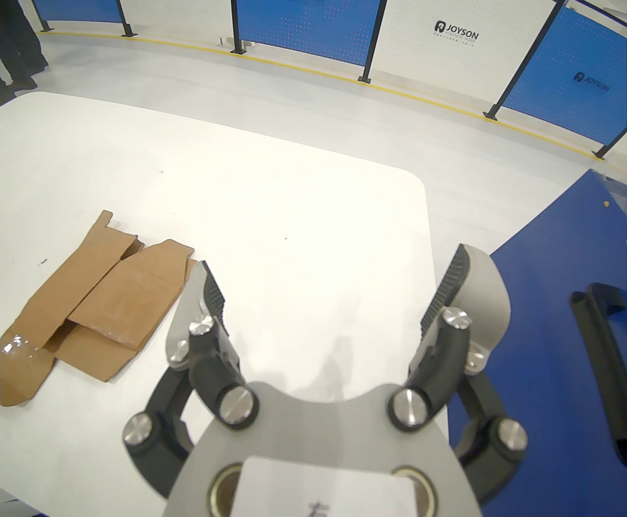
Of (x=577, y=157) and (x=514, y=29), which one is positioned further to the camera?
(x=577, y=157)

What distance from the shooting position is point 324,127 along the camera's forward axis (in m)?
1.898

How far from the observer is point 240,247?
33.1 centimetres

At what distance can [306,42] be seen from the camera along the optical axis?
237.2cm

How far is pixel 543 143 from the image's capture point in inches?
92.95

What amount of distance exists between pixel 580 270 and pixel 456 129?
8.269 ft

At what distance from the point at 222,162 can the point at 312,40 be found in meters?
2.753

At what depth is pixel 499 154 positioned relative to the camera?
6.739 ft

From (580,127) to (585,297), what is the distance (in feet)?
10.977

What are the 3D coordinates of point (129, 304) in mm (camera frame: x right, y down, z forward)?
(-213, 62, 251)

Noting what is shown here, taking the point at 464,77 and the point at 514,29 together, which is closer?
the point at 514,29

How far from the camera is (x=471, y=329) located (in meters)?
0.077

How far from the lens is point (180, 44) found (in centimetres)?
264.1

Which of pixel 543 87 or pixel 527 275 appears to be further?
pixel 543 87

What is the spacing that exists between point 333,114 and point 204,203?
2038 millimetres

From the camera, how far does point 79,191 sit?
1.129ft

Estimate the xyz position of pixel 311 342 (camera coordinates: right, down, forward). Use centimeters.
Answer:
(-1.0, 10.8, 27.0)
